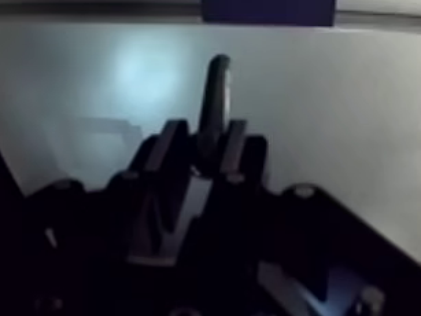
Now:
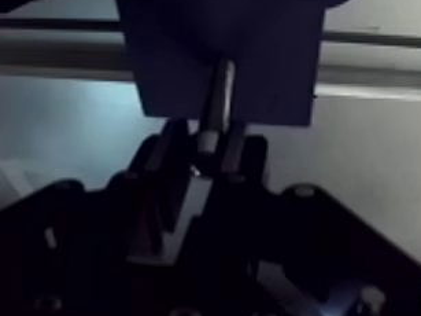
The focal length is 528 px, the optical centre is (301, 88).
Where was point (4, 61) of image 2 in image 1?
[67, 12]
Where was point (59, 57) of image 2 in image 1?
[117, 7]
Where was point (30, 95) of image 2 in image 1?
[87, 44]
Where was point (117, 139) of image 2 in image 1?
[159, 88]
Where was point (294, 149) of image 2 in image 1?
[312, 92]
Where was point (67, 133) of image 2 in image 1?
[114, 85]
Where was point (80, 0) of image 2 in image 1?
out of view
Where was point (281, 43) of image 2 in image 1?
out of view
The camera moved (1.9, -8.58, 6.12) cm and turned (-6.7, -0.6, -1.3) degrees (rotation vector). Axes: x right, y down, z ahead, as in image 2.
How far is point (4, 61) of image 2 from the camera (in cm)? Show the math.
Same point in image 1: (67, 12)
Lens distortion: too large to triangulate
Estimated depth ≈ 29.5 cm
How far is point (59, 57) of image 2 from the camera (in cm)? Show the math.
Same point in image 1: (117, 7)
Lens distortion: too large to triangulate
Estimated depth ≈ 29.8 cm
